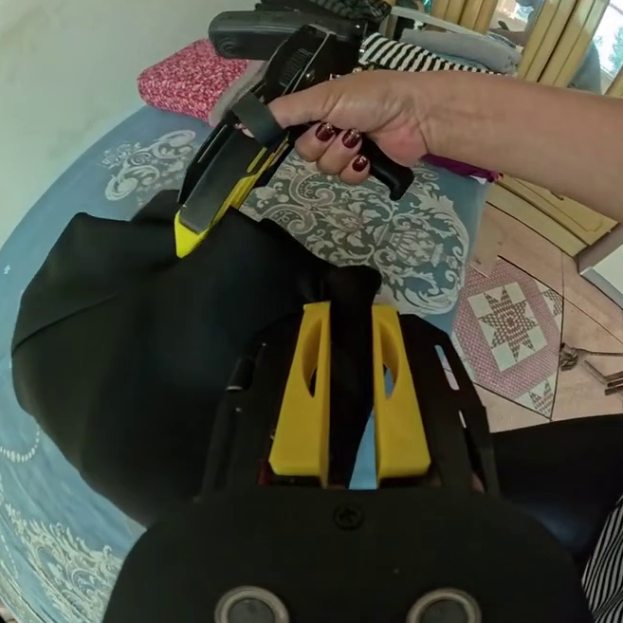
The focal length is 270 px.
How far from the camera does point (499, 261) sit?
1.185m

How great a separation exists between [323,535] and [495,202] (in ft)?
6.030

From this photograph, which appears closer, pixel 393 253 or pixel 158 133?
pixel 393 253

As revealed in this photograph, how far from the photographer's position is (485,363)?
98.7cm

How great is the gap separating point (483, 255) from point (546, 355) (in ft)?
2.054

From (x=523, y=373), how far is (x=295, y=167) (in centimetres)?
126.1

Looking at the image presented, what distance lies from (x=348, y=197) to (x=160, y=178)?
43.9 cm

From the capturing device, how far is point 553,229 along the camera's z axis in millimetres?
1178

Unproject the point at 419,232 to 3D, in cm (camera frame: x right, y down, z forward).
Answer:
(19.5, -14.6, 44.7)

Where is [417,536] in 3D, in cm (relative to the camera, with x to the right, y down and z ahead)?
(2.0, 4.6, 3.9)

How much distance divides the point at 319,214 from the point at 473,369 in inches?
37.17

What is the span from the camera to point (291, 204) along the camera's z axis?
480 millimetres

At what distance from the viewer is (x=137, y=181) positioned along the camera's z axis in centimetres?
53.3

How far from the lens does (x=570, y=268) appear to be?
3.925 feet

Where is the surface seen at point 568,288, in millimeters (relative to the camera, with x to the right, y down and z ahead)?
(1569, -151, 1138)

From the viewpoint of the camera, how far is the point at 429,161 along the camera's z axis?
52.1cm

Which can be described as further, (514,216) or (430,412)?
(514,216)

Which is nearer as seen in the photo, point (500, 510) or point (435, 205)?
point (500, 510)

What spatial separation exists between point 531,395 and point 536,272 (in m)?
0.735

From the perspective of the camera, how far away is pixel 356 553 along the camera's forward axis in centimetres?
3.9

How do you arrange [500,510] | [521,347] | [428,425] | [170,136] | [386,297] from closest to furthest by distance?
[500,510], [428,425], [386,297], [170,136], [521,347]

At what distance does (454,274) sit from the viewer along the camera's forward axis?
16.39 inches

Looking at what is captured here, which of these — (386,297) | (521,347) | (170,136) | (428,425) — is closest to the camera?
(428,425)
